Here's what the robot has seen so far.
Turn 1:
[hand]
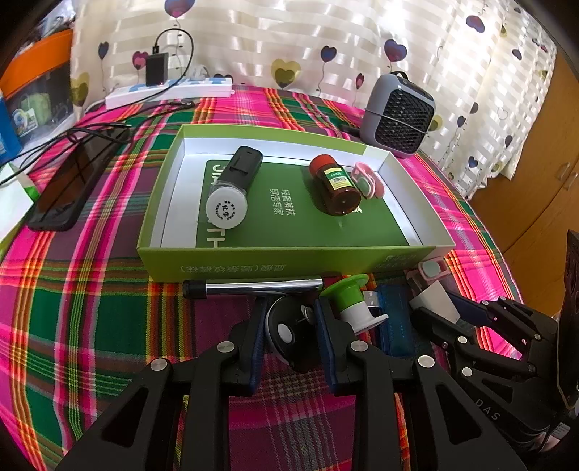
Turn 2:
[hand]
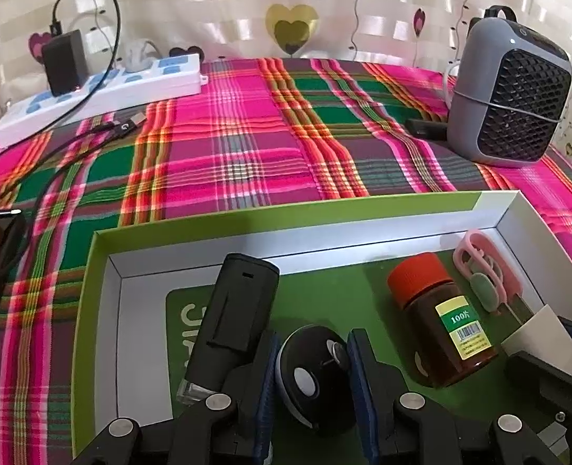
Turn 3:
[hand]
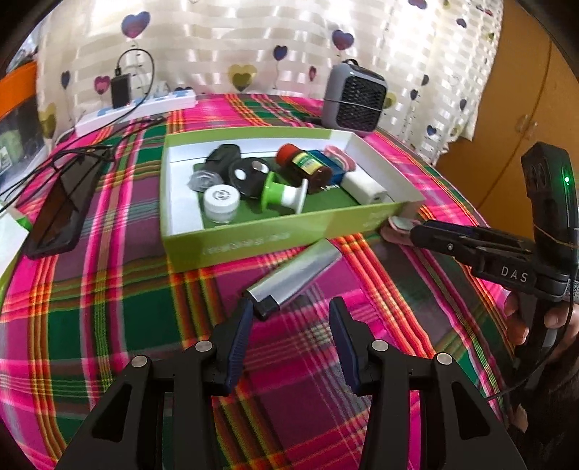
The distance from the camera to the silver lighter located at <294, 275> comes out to 142 mm.
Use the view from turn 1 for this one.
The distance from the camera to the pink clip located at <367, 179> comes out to 214 mm.
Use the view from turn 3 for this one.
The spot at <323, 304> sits 142 mm from the camera.
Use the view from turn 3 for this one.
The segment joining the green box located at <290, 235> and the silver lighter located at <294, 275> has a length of 27 mm.
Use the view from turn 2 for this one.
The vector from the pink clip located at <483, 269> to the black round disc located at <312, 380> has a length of 110 mm.
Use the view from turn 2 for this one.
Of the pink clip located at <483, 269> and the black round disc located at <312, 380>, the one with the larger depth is the pink clip.
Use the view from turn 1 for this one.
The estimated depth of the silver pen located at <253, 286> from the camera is 113 mm.
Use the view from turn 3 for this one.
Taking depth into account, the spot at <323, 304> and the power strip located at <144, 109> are 430 mm apart.
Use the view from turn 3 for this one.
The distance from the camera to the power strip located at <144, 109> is 287 mm.
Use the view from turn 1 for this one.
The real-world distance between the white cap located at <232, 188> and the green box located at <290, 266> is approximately 60 mm.
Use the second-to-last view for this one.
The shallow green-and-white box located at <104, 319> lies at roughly 120 mm from the camera.
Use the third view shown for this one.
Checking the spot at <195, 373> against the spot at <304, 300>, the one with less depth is the spot at <195, 373>.
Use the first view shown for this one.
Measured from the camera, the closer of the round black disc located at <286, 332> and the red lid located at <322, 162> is the round black disc.
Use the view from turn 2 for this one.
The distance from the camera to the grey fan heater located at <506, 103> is 196 mm.
